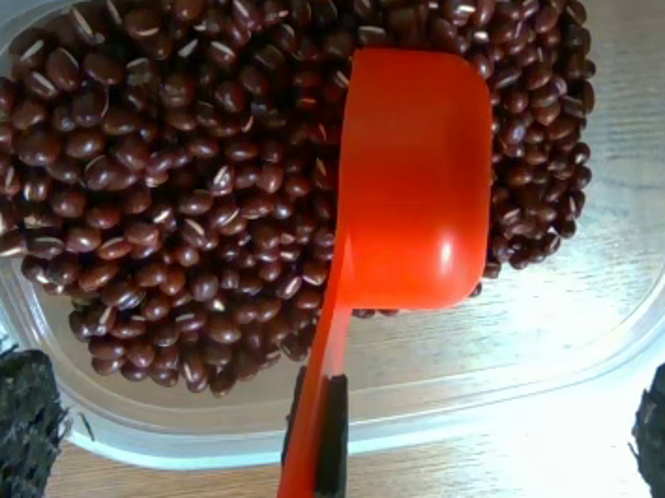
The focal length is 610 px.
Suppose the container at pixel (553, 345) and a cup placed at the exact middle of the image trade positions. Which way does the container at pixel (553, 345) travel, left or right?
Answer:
Left.
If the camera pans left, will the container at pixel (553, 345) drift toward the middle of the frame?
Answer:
No.
